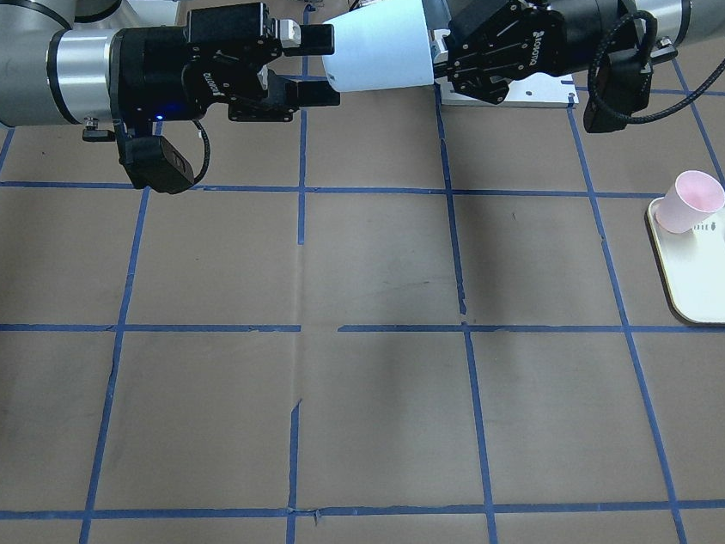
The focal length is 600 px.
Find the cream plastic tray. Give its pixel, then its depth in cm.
(705, 272), 92.6 cm
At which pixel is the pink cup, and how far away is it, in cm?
(694, 196), 94.3 cm
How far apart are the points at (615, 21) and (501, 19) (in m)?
0.10
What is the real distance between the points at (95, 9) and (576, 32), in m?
0.80
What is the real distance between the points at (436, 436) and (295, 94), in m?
0.49
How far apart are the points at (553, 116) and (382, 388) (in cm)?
59.6
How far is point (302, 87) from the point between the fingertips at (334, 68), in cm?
5.4
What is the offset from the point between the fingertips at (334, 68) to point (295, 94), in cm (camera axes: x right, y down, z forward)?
-3.6, 1.1, 4.5
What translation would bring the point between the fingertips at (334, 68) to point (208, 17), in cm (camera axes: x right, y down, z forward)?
-8.9, -1.8, -6.4
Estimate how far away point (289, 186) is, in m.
0.98
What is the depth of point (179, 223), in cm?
93.3
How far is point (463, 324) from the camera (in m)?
0.87
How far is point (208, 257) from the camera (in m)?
0.90
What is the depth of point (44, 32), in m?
0.48
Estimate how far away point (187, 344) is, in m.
0.83
